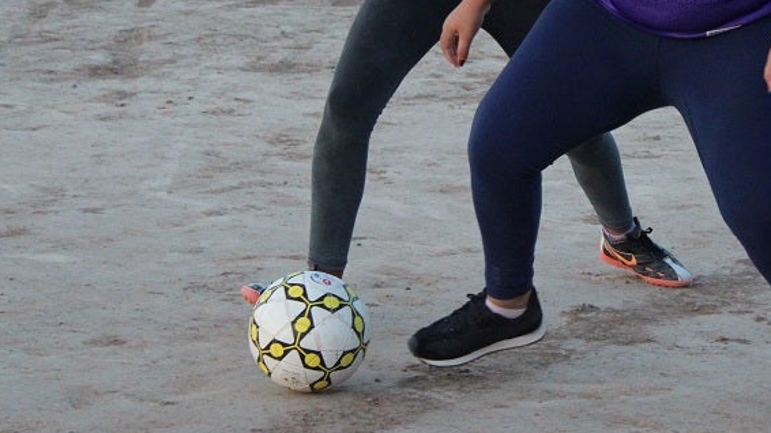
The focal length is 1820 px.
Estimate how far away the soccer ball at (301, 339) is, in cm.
410.9
